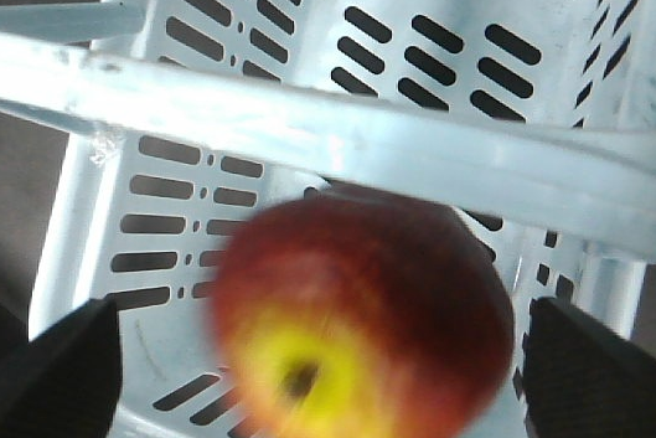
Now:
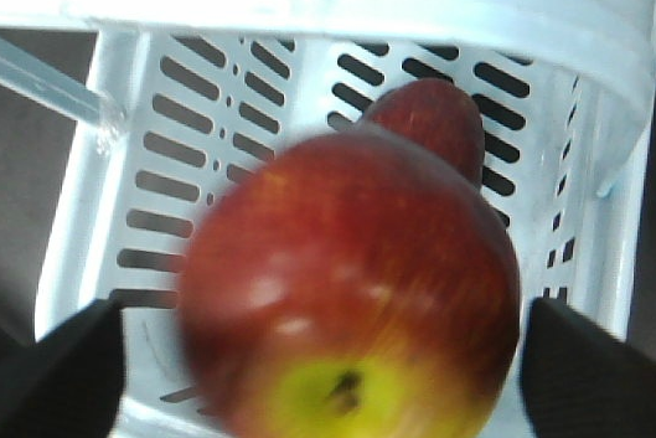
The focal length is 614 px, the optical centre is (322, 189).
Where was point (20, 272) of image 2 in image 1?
[17, 246]
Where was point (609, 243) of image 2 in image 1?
[610, 291]
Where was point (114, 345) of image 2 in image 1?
on the gripper
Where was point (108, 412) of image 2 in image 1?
on the gripper
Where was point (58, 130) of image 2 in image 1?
hidden
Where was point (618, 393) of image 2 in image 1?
on the gripper
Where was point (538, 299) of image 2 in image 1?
on the gripper
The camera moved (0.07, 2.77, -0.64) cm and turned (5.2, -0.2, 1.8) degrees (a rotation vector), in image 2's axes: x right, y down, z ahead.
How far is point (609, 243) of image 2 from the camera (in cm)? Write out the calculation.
Match in image 1: (610, 291)
Lens distortion: small
Without the rotation = (610, 291) rotated by (-5.2, 0.2, -1.8) degrees = (622, 340)
Shift in y = 340 - 243 = 97 px
Pixels from centre = 340 - 189 = 151 px
Depth = (focal length × move down - pixels from centre × move ahead) / shift = (614 × 2.77 - 151 × (-0.64)) / 97 = (1700.78 - (-96.64)) / 97 = 1797.42 / 97 = 18.5 cm
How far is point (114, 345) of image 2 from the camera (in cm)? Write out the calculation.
Match in image 1: it moves with the camera, so can't triangulate
Depth by eye ≈ 11.4 cm
